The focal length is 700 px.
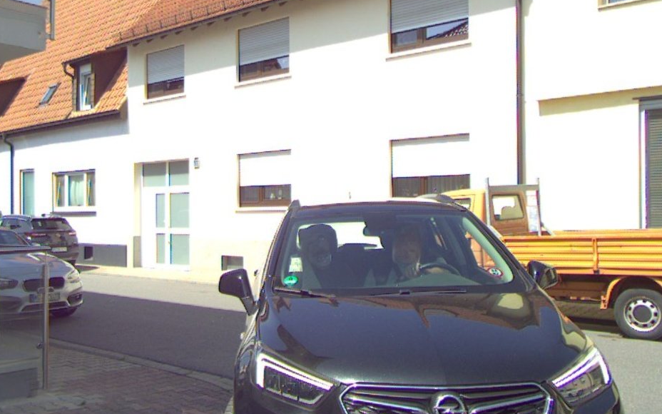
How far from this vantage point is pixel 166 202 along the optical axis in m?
19.3

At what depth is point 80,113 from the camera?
68.5ft

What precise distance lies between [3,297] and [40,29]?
4834 millimetres

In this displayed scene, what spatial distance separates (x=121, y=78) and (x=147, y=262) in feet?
17.6

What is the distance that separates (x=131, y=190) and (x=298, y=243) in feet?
51.5

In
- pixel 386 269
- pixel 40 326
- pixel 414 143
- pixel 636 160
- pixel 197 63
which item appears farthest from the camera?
pixel 197 63

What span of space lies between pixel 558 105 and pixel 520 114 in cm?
65

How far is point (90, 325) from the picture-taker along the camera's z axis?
9.14 metres

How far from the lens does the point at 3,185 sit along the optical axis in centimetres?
2414

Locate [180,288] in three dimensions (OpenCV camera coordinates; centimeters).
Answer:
(-296, 153, 1346)

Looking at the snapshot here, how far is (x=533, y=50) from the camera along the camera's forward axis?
513 inches

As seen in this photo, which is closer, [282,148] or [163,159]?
[282,148]

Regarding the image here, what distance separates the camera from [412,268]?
4.55m

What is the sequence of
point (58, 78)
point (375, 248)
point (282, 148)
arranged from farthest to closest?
point (58, 78) > point (282, 148) > point (375, 248)

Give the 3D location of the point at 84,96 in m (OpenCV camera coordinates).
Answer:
(-7.93, -3.45, 21.66)

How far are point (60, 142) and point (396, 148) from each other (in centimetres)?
1229

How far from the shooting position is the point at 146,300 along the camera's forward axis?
37.2ft

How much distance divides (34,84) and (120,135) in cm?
655

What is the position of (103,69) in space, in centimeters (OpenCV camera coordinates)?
(-713, -415, 2117)

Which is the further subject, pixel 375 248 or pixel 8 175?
pixel 8 175

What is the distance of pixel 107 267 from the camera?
18.3 meters

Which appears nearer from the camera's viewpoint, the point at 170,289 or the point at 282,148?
the point at 170,289

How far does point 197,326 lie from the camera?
9.05 m
